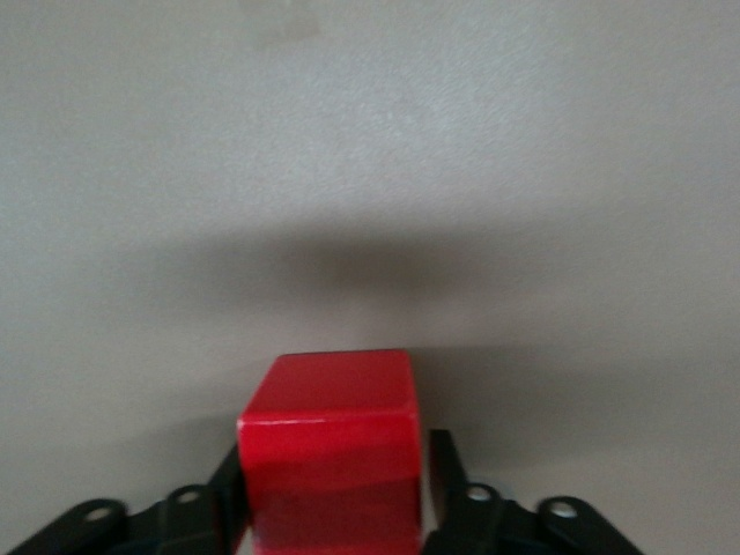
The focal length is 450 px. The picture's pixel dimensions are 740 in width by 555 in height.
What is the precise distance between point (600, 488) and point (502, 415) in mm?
50

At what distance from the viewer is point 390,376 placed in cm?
14.1

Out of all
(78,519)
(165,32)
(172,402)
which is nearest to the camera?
(78,519)

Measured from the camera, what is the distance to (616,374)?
0.16 metres

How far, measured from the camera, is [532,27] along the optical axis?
142 mm

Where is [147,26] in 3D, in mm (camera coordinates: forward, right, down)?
(143, -73, -82)

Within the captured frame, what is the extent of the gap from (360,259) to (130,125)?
0.09m

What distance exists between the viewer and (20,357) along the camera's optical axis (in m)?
0.16

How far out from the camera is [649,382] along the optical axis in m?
0.17

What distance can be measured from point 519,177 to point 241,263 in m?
0.10

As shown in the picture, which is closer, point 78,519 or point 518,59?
point 78,519

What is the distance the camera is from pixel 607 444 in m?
0.17

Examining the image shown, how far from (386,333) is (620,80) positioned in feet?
0.38

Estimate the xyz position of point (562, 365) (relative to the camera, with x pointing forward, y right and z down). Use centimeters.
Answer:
(16.4, 6.9, 3.1)

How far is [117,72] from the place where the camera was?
0.14 m

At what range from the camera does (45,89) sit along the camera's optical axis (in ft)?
0.48

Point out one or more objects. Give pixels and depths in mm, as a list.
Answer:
- red block (328, 446): 121 mm

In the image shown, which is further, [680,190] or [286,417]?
[680,190]
